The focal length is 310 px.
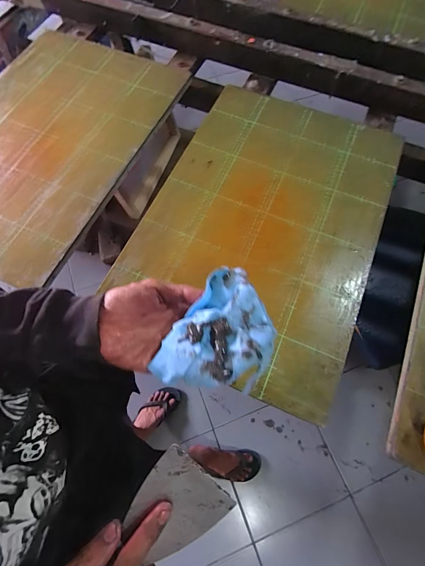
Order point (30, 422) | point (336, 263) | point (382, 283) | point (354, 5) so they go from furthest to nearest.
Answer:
point (382, 283)
point (354, 5)
point (336, 263)
point (30, 422)

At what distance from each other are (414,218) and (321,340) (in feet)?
3.023

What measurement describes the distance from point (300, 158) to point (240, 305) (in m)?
0.424

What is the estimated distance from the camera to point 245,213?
54.8 centimetres

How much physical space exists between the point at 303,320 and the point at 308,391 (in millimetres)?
103

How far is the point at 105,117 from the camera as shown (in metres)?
0.630

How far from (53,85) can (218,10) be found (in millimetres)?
414

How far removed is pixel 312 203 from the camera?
21.70 inches

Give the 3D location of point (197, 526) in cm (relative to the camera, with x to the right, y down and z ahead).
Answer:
(-1.2, 20.5, 25.8)

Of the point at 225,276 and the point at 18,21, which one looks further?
the point at 18,21

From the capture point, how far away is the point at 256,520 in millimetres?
1143

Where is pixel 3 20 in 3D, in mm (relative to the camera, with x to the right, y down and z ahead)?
(-563, -707, 829)

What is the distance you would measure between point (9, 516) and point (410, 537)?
4.328 feet

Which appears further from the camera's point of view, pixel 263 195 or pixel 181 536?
pixel 263 195

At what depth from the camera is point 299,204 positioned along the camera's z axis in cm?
55.1

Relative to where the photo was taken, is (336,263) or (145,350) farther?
(336,263)

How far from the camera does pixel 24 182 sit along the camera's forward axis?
1.876 ft

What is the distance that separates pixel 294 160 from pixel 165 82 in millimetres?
325

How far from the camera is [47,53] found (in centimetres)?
70.8

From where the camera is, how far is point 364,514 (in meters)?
1.110

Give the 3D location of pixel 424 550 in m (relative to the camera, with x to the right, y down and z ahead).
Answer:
(0.683, 0.862, 0.989)

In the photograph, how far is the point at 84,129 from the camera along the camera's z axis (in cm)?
61.9

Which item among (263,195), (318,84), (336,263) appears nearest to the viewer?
(336,263)
